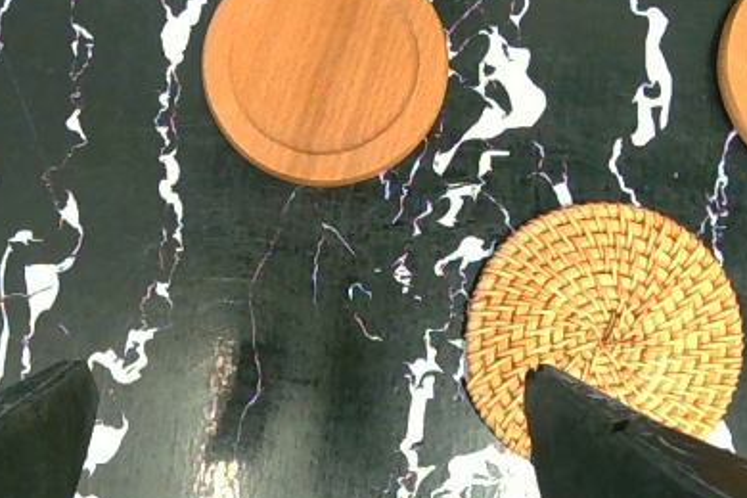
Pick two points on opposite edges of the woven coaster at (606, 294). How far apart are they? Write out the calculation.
Real span ≈ 9.6 cm
Opposite edges: (468, 340), (739, 310)
Apparent span = sqrt((739 - 468)^2 + (340 - 310)^2) = 273 px
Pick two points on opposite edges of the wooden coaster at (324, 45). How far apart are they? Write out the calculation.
Real span ≈ 8.9 cm
Opposite edges: (203, 66), (447, 66)
Apparent span = 447 - 203 = 244 px
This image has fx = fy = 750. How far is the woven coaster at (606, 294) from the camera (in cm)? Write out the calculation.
Distance from the camera = focal length * real span / apparent span = 750 * 9.6 / 273 = 26.4 cm
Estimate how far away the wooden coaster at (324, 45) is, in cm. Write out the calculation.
Distance from the camera = focal length * real span / apparent span = 750 * 8.9 / 244 = 27.4 cm
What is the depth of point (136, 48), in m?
0.283
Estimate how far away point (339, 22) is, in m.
0.274
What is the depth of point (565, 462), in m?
0.123
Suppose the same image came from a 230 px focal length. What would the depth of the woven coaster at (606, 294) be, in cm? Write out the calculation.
Distance from the camera = focal length * real span / apparent span = 230 * 9.6 / 273 = 8.1 cm
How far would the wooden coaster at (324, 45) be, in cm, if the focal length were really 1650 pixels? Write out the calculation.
Distance from the camera = focal length * real span / apparent span = 1650 * 8.9 / 244 = 60.2 cm
